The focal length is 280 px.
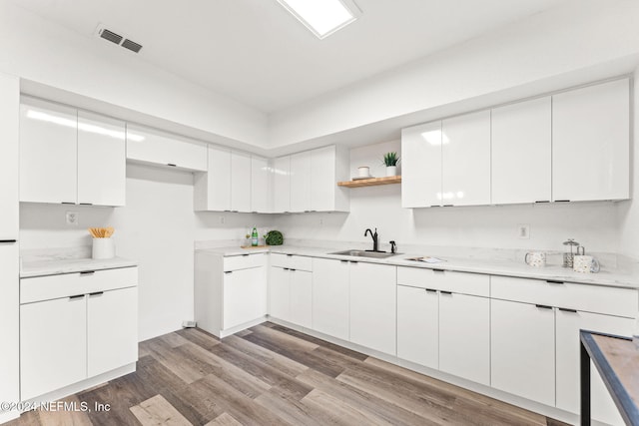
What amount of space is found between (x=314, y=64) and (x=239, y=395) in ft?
9.33

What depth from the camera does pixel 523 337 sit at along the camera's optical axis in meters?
1.97

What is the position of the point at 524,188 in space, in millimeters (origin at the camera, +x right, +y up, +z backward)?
(1610, 196, -2209)

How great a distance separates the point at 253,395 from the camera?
2.12 m

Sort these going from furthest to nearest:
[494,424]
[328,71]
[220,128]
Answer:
[220,128] → [328,71] → [494,424]

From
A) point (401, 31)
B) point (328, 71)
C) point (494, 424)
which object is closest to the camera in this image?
point (494, 424)

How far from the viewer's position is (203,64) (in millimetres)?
2605

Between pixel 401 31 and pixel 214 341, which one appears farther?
pixel 214 341

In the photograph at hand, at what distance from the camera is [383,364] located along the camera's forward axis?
8.45 feet

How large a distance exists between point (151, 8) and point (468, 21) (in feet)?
7.32

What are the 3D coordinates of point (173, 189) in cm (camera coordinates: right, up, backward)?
(-175, 29, -338)

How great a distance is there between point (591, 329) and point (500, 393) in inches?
30.0

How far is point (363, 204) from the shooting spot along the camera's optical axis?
3564mm

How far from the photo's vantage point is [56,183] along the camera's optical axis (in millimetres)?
2256

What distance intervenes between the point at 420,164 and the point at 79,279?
303 cm

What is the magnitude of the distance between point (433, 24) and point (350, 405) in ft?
9.27

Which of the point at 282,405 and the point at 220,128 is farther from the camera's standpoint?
the point at 220,128

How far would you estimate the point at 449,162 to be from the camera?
2.56 meters

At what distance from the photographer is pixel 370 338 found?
107 inches

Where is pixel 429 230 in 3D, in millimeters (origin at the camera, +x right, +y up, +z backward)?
(1184, -193, -3021)

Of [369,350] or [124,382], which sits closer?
[124,382]

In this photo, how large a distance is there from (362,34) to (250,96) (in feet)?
5.13

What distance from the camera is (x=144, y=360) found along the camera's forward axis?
2625 mm
